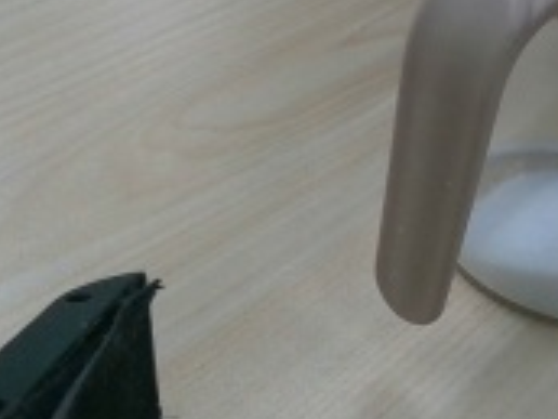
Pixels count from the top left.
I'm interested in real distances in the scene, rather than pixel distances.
spatial distance the spot at [222, 4] to the spot at [63, 245]	0.13 meters
spatial distance the spot at [488, 34] to the spot at [215, 69]	0.16 meters
spatial distance the spot at [222, 212] to the spot at [251, 105]	0.05 meters
depth of the spot at [63, 245]	0.19 meters
the spot at [251, 105] observed depth	0.23 meters
the spot at [488, 34] depth (from camera)	0.10 meters
closer one (the spot at [222, 4], the spot at [257, 177])	the spot at [257, 177]
